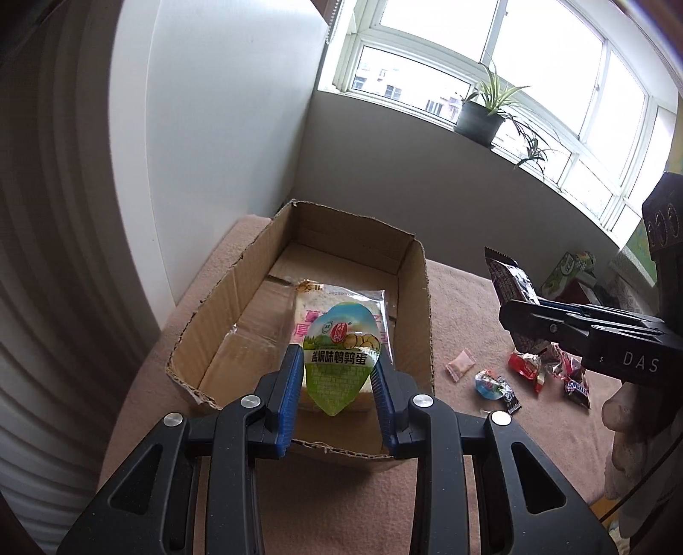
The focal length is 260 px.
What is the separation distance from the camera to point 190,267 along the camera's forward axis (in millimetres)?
265

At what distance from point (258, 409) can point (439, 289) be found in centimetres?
33.2

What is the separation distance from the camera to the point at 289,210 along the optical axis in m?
0.309

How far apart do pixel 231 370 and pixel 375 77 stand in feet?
5.034

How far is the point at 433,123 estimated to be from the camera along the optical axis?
61.2cm

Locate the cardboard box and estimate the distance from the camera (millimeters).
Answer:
(415, 298), 259 millimeters

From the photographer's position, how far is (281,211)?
0.287 metres

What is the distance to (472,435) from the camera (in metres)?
0.061

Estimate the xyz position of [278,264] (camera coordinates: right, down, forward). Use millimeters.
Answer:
(-68, -23, 306)

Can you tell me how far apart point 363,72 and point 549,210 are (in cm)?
115.4

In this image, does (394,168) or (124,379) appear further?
(394,168)

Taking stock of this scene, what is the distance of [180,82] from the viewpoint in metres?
0.131

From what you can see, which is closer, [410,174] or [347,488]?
[347,488]

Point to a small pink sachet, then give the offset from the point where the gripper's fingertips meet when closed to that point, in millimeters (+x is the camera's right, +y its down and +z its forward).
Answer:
[459,363], offset (138, 55, 130)

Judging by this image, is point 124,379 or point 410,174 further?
point 410,174

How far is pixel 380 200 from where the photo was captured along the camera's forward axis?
789 millimetres

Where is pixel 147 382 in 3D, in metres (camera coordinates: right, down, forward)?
(-0.165, 0.086, 0.173)

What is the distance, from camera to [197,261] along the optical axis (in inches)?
11.06

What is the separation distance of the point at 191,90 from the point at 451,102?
1.528 meters

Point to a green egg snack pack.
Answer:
(340, 357)
